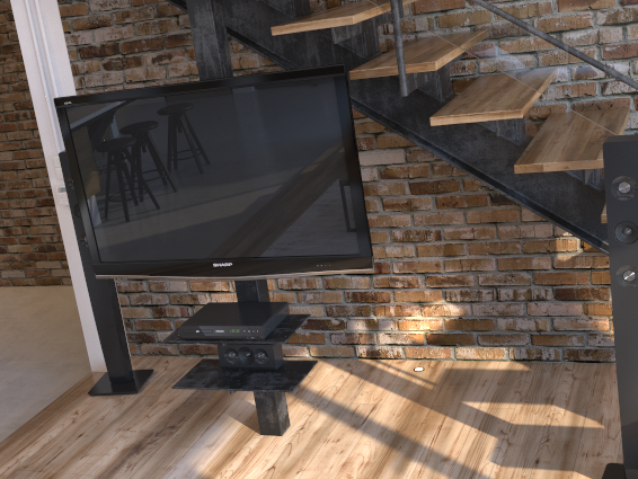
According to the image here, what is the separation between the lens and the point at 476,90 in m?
3.87

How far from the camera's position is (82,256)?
4718mm

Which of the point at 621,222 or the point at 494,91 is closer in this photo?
the point at 621,222

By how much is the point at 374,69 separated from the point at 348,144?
0.27 meters

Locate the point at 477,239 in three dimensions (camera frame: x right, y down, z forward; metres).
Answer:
(0.69, 0.00, 4.47)

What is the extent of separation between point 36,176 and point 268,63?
3.36 m

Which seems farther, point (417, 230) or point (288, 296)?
point (288, 296)

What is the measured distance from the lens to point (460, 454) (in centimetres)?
382

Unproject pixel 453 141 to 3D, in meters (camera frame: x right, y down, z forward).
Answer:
(0.51, -0.37, 3.89)

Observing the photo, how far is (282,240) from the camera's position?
3727 millimetres

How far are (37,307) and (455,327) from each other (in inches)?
143

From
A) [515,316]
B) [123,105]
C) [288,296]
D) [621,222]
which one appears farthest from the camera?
[288,296]

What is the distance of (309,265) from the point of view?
3718 mm

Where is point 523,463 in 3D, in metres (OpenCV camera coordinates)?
(0.74, 0.82, 3.70)

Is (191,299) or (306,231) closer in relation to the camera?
(306,231)

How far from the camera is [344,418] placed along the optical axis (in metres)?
4.24

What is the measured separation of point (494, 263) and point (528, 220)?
25 centimetres

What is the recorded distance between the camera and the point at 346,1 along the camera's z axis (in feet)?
14.3

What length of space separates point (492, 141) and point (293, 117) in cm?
80

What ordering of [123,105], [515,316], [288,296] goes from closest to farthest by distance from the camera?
[123,105], [515,316], [288,296]

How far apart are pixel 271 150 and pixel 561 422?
157cm

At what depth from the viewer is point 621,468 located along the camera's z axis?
3.55 meters

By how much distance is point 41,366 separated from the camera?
5.91m
